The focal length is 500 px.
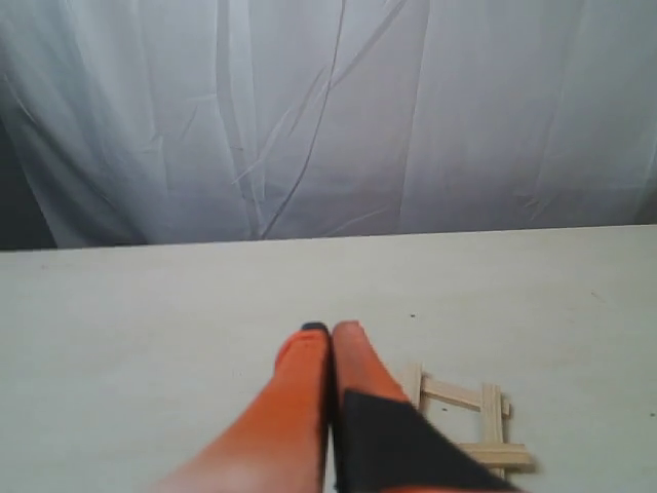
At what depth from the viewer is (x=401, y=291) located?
0.657 meters

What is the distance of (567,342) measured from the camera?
1.929ft

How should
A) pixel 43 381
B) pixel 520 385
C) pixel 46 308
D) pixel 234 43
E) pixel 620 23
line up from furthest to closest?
pixel 620 23, pixel 234 43, pixel 46 308, pixel 520 385, pixel 43 381

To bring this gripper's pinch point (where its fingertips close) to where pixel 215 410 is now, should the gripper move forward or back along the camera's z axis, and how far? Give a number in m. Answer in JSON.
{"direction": "forward", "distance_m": 0.346}

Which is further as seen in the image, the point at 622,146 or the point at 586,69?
the point at 622,146

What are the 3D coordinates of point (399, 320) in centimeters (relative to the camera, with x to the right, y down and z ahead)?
(8.7, 11.5, 60.0)

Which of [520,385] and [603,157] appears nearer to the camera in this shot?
[520,385]

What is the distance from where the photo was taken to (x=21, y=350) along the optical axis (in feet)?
1.694

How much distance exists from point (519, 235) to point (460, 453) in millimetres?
807

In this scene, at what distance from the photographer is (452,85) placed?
32.30 inches

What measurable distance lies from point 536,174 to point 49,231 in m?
0.940

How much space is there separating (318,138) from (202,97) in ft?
0.633

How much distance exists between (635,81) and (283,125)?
1.973 feet

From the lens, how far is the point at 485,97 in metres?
0.838

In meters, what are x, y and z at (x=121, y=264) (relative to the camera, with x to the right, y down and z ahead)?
(-0.267, 0.053, 0.663)

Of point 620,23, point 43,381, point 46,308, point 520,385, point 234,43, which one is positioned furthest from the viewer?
point 620,23

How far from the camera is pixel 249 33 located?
29.15 inches

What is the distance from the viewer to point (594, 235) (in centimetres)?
84.1

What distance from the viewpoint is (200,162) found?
83.1 cm

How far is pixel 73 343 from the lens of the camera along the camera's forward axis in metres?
0.530

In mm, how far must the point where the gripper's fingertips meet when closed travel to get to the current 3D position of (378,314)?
497

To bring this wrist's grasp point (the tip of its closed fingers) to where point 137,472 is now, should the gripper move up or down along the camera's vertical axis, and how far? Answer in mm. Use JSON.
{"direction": "down", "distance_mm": 166}

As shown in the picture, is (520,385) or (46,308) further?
(46,308)

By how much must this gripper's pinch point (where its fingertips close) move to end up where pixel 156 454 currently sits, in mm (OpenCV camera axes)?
(-142, 159, 303)

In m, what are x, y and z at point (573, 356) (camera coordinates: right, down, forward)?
(0.274, 0.148, 0.566)

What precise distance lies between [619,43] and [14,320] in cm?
94.3

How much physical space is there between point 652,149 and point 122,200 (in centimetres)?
96.2
